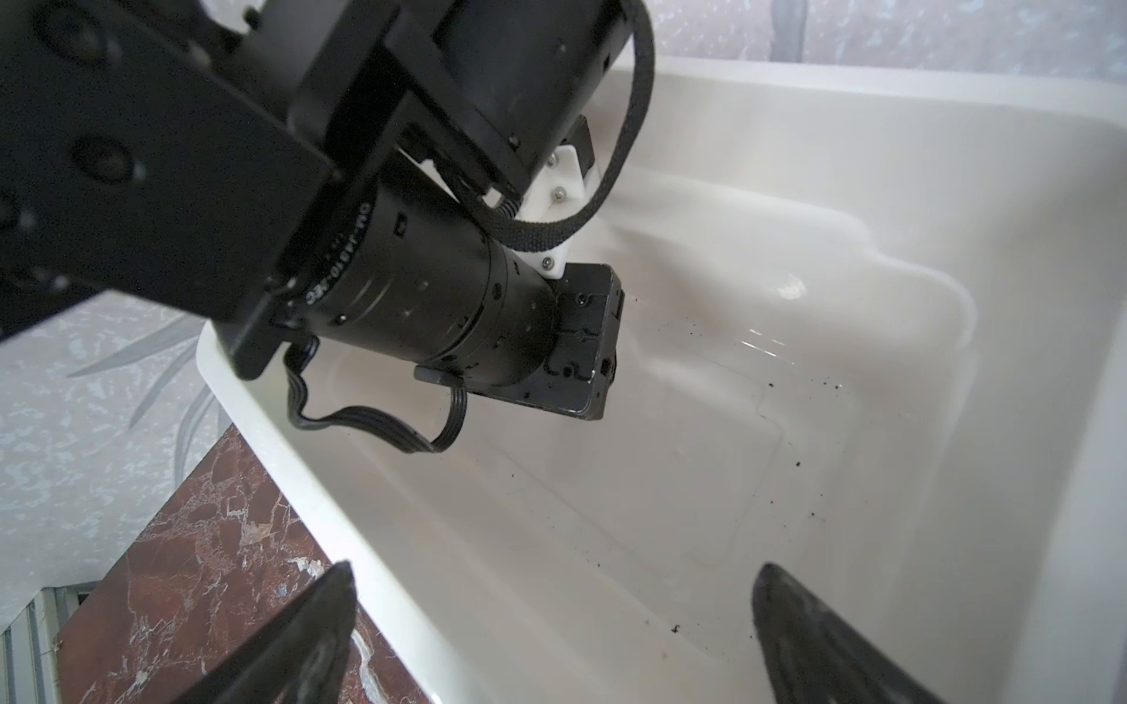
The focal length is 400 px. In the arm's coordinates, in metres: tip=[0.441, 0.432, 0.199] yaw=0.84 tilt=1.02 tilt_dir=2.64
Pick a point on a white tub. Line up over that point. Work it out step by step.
White tub: at (859, 236)
Spot straight below the gripper: (649, 587)
Error right in the image: about 0.124 m
Error up in the image: about 0.126 m
Image right, in the arm's axes = (cos(yaw), sin(yaw)) = (cos(0.84), sin(0.84)) = (0.667, 0.745)
Image up, in the arm's axes = (-sin(yaw), cos(yaw)) = (-0.745, 0.667)
Move = error right * image right + error up * image up = 0.124 * (0.667, 0.745) + 0.126 * (-0.745, 0.667) = (-0.011, 0.176) m
Target = tip + move = (0.441, 0.432) + (-0.011, 0.176) = (0.430, 0.608) m
Distance to move = sqrt((-0.011)^2 + 0.176^2) = 0.176 m
Lined up already (within 0.02 m)? 0.176 >= 0.02, so no
